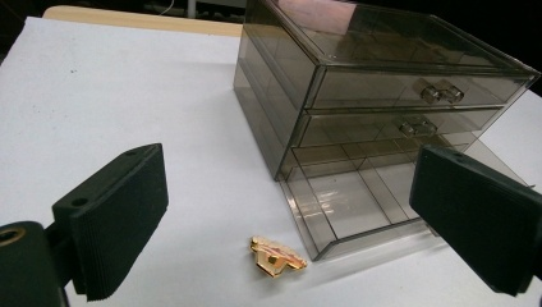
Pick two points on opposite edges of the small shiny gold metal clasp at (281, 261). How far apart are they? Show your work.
Actual size ≈ 3.1 cm
Endpoints: (252, 250), (299, 269)
Size in the image = √((299 − 252)² + (269 − 250)²) = 51 px
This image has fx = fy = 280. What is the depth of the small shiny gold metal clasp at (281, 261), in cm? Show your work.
Distance = focal length × actual size / size in the image = 280 × 3.1 / 51 = 17.0 cm
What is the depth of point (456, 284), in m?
0.197
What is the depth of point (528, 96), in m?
0.517
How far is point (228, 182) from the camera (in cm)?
21.4
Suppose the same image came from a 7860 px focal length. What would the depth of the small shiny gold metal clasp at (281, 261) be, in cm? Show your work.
Distance = focal length × actual size / size in the image = 7860 × 3.1 / 51 = 477.8 cm
